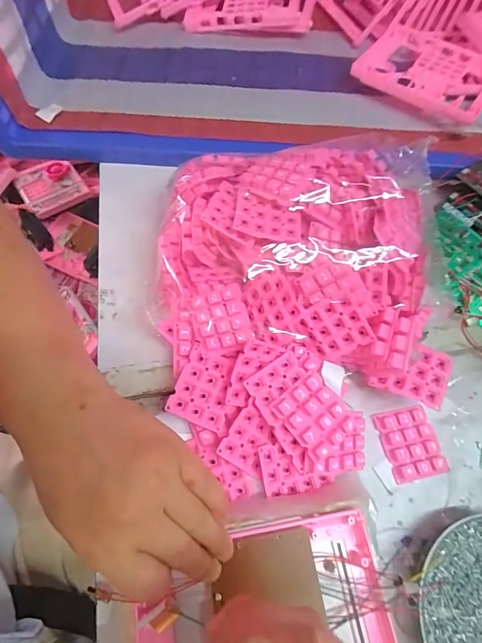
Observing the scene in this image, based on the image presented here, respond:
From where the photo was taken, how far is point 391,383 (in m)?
0.303

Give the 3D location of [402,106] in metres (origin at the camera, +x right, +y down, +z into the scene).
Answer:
(0.205, -0.272, 0.449)

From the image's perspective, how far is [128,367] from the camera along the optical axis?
1.066ft

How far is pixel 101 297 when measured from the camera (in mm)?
356

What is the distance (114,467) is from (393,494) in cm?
23.6

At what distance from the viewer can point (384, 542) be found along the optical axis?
0.935 feet

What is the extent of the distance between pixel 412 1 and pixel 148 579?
2.307 feet

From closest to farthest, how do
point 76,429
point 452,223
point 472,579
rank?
point 76,429, point 472,579, point 452,223

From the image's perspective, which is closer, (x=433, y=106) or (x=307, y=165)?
(x=307, y=165)

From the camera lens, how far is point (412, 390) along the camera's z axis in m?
0.297

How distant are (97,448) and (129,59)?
0.546 metres

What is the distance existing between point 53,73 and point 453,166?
0.522 metres

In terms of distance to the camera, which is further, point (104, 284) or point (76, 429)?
point (104, 284)

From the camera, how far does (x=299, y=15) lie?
490mm

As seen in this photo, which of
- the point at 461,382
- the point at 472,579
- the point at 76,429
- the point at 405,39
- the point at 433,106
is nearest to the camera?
the point at 76,429

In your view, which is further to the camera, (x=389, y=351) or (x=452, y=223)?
(x=452, y=223)

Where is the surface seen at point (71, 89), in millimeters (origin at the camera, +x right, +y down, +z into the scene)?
(-229, -313, 478)

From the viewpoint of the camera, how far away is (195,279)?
1.097 feet

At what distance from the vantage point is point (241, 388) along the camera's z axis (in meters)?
0.298

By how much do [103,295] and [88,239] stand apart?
0.497 meters

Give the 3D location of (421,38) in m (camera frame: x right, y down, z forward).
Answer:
(0.260, -0.407, 0.510)

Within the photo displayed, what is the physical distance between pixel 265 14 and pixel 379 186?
363mm

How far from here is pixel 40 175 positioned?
0.810 metres
